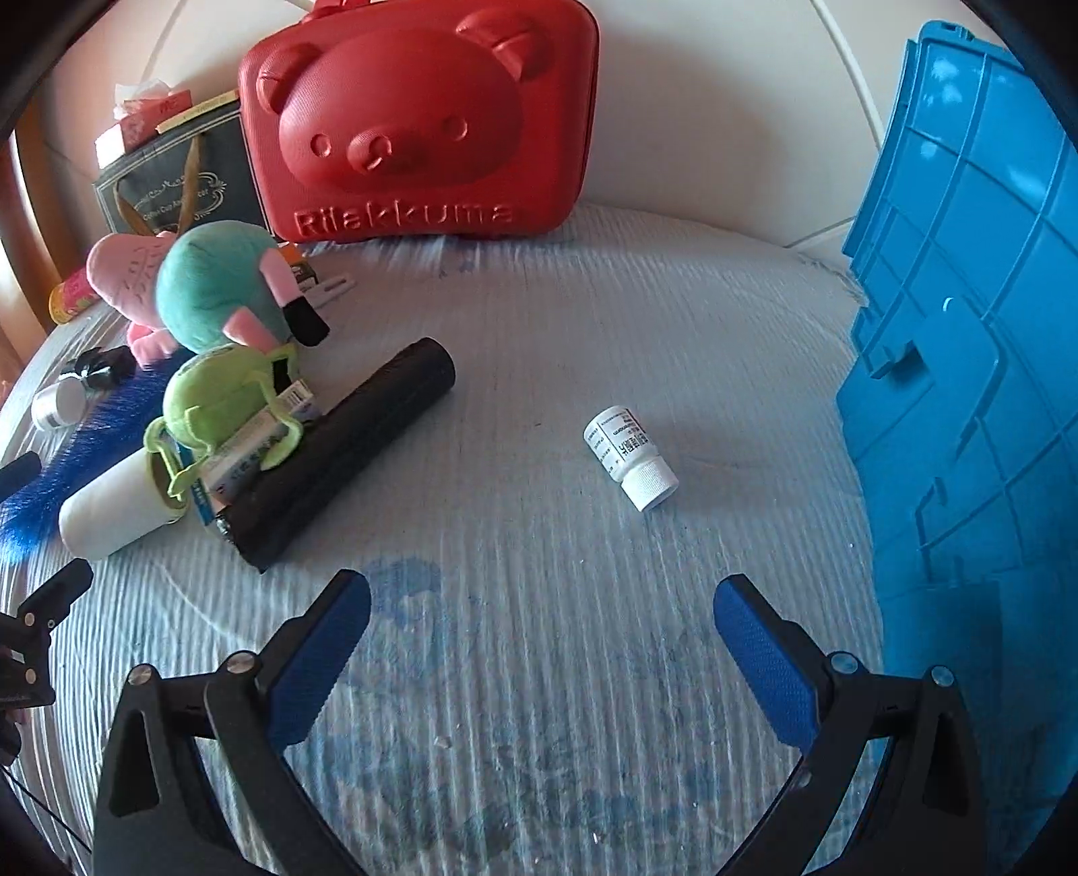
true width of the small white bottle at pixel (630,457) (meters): 0.027
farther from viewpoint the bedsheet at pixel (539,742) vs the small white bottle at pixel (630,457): small white bottle
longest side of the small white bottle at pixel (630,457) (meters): 0.053
